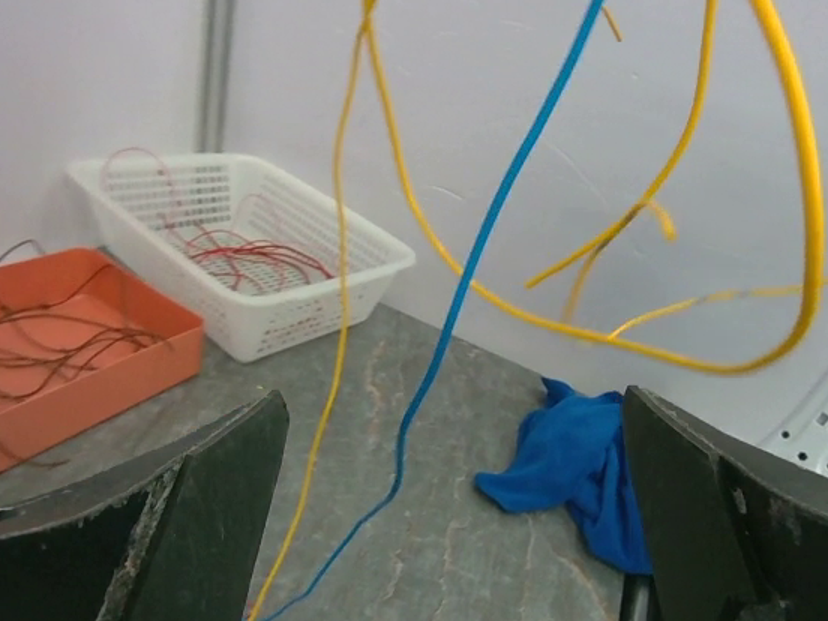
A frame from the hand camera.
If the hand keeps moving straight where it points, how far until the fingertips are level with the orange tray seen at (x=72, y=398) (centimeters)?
~17.1 centimetres.
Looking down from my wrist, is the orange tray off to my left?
Yes.
